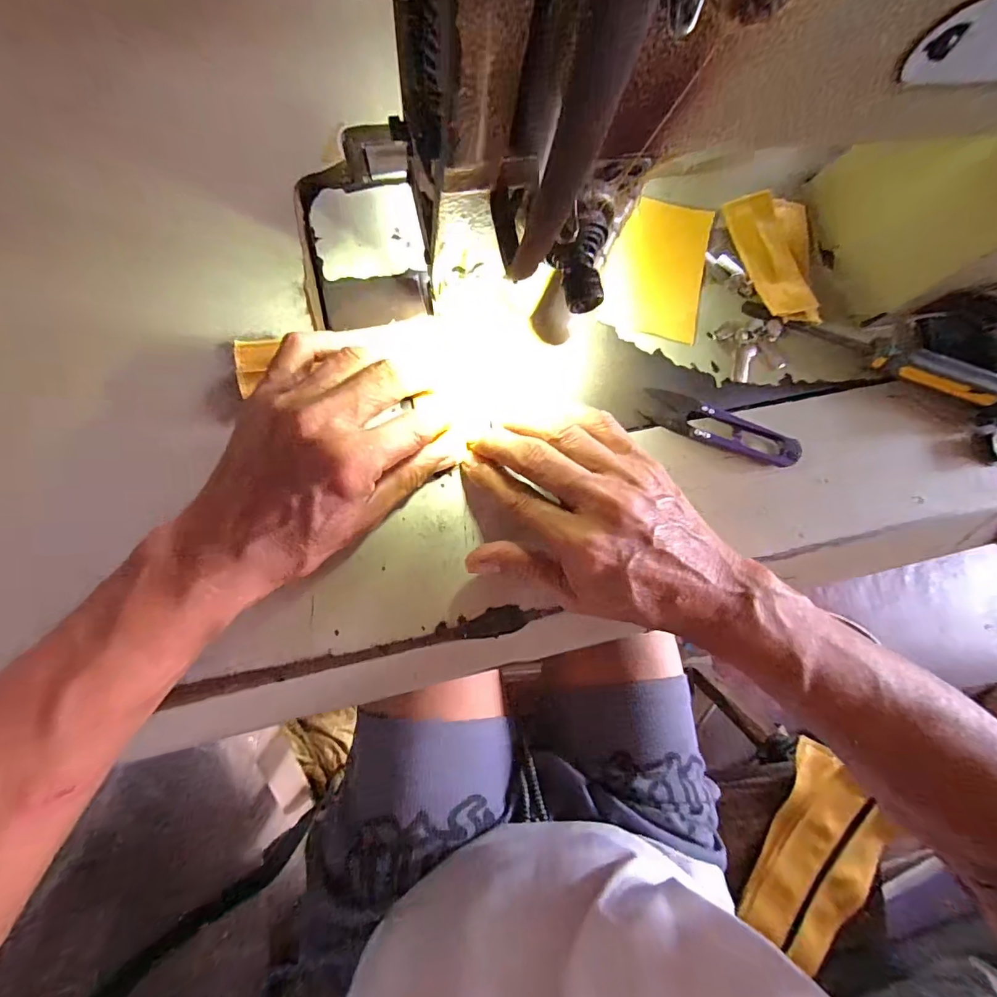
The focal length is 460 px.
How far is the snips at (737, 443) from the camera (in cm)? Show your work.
Edges: (649, 400), (801, 456)
Physical size: about 10.0 cm
Size in pixels = sqrt((801 - 649)^2 + (456 - 400)^2) = 162 px
Depth = focal length * physical size / size in pixels = 460 * 10.0 / 162 = 28.4 cm
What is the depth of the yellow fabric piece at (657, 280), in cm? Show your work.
Edges: (651, 199), (629, 336)
Physical size: about 8.7 cm
Size in pixels = sqrt((651 - 629)^2 + (336 - 199)^2) = 139 px
Depth = focal length * physical size / size in pixels = 460 * 8.7 / 139 = 28.8 cm
